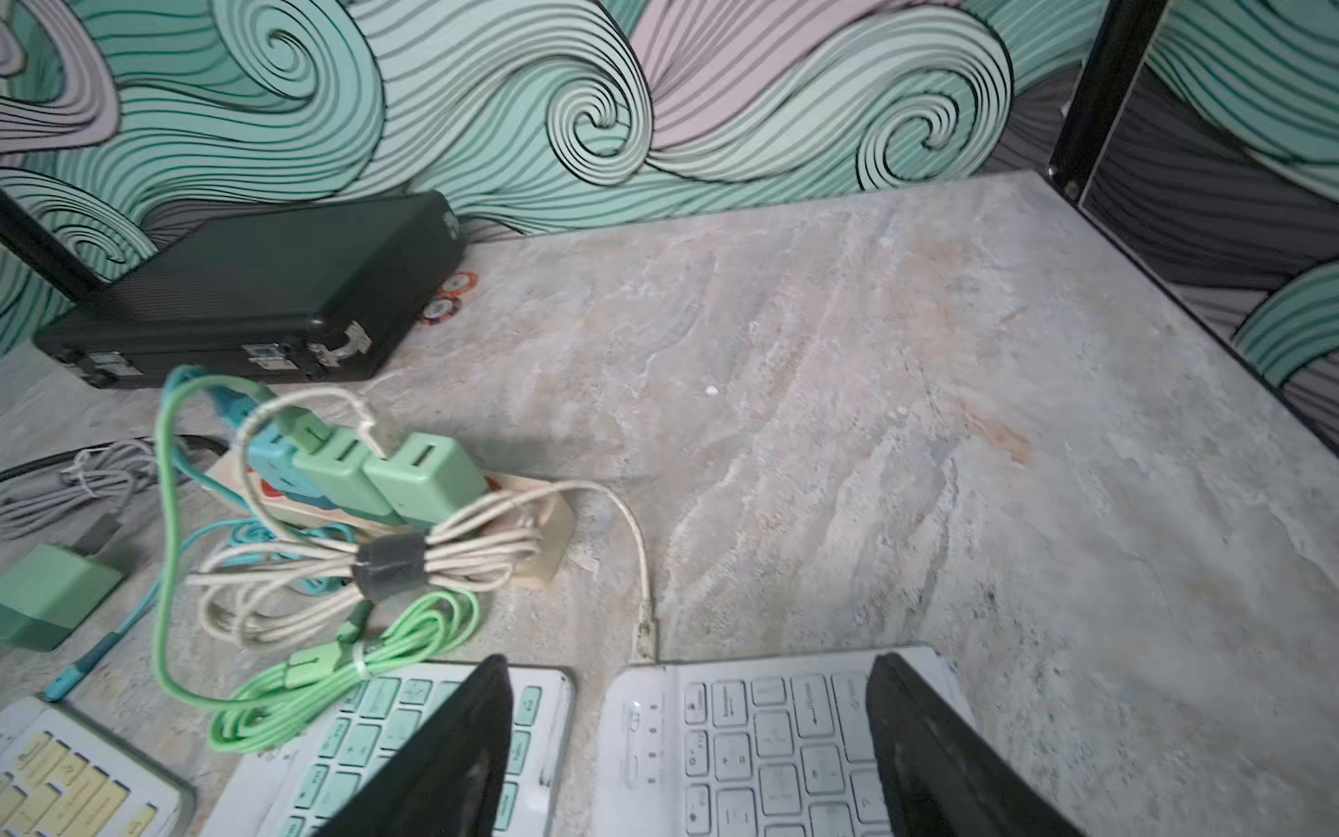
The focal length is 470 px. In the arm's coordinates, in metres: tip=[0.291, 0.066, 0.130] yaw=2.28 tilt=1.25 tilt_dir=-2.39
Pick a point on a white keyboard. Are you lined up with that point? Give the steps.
White keyboard: pixel (736, 748)
Spot straight below the gripper: (726, 795)
Error right in the picture ≈ 0.005 m
Error up in the picture ≈ 0.015 m
Picture right, in the arm's axes = (cos(yaw), sin(yaw)) = (cos(2.28), sin(2.28)) = (-0.651, 0.759)
Picture up, in the arm's axes = (-sin(yaw), cos(yaw)) = (-0.759, -0.651)
Move = error right × picture right + error up × picture up = 0.005 × (-0.651, 0.759) + 0.015 × (-0.759, -0.651) = (-0.015, -0.006) m
Goal = tip + move = (0.291, 0.066) + (-0.015, -0.006) = (0.276, 0.060) m
Distance to move = √((-0.015)² + (-0.006)²) = 0.016 m
Lined up (within 0.02 m)? 0.016 < 0.02, so yes
